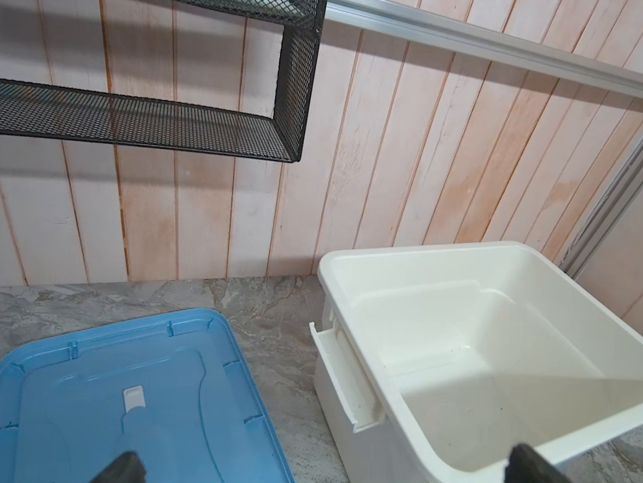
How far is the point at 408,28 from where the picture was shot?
0.432 meters

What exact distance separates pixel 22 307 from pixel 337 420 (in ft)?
1.349

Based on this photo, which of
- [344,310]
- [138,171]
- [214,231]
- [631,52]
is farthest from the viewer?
[631,52]

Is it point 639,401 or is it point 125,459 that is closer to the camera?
point 125,459

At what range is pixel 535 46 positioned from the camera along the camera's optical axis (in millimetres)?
486

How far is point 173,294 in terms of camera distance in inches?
20.82

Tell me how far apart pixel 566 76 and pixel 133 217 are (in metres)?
0.627

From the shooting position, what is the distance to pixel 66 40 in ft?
1.239

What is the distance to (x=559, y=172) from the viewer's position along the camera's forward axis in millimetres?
701

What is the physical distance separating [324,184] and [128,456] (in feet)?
1.597

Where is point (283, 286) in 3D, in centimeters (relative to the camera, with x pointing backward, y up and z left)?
(-59.0, -7.0, 6.1)

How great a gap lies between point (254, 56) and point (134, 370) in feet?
1.203

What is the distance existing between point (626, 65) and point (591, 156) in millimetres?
152

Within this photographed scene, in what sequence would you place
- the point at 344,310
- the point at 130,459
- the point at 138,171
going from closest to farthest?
the point at 130,459 < the point at 344,310 < the point at 138,171

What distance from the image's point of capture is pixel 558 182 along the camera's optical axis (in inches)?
28.11

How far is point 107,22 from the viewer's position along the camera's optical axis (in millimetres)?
381

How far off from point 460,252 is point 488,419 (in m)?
0.207

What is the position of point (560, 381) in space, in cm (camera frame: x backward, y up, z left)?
(-44.5, -16.3, -29.5)

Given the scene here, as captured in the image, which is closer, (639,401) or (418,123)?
(639,401)

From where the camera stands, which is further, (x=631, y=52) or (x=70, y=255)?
(x=631, y=52)

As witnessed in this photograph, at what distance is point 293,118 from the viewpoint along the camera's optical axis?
1.149 feet

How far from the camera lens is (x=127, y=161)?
45.3 cm

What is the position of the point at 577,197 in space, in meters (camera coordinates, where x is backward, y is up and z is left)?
(-0.754, 0.082, -0.524)
